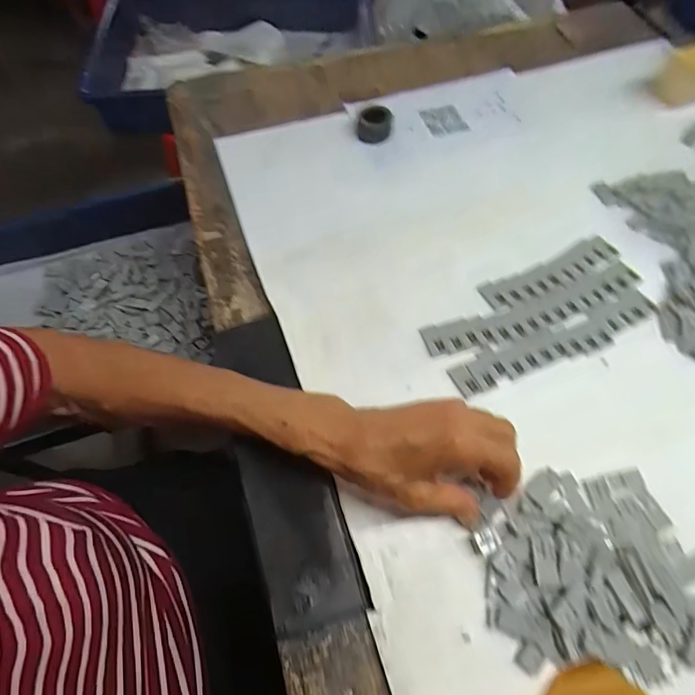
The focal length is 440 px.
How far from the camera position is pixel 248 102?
48.9 centimetres

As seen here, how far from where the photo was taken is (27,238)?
1.950 feet

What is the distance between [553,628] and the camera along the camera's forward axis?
0.853 feet

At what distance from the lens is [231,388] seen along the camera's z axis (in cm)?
28.4

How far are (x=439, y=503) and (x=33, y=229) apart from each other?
0.628 m

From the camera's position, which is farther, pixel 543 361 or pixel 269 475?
pixel 543 361

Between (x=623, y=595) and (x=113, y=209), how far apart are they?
2.228 feet

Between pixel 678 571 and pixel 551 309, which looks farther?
pixel 551 309

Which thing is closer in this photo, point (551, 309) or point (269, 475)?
point (269, 475)

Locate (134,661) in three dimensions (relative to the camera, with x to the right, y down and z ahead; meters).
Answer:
(-0.127, 0.188, 0.265)

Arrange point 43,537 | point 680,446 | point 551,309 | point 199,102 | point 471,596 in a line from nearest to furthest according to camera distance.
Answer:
point 43,537
point 471,596
point 680,446
point 551,309
point 199,102

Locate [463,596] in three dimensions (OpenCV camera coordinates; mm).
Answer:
(73, 156, 276)

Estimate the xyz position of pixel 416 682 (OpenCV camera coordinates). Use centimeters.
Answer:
(4.0, 19.3, 25.5)

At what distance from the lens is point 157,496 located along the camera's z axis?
0.416 metres

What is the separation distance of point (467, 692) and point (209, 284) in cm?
34.4

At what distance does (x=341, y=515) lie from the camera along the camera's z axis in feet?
0.951

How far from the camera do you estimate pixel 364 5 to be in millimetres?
764

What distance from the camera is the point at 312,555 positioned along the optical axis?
278 mm

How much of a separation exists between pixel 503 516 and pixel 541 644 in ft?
0.233

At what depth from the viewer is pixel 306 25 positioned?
37.28 inches

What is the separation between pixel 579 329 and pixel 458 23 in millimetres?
787

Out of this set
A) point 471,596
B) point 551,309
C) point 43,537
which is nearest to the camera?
point 43,537

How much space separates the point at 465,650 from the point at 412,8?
0.980m
